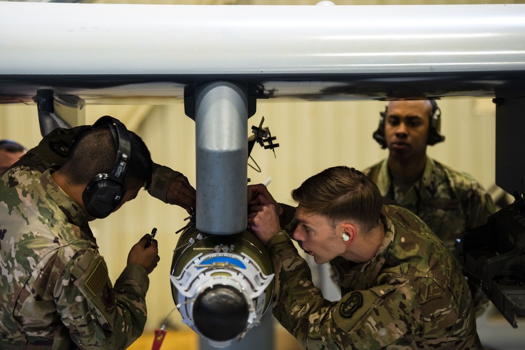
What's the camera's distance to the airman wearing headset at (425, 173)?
3.57 meters.
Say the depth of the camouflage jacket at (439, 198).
3.49 meters.
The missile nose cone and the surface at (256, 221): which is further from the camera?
The surface at (256, 221).
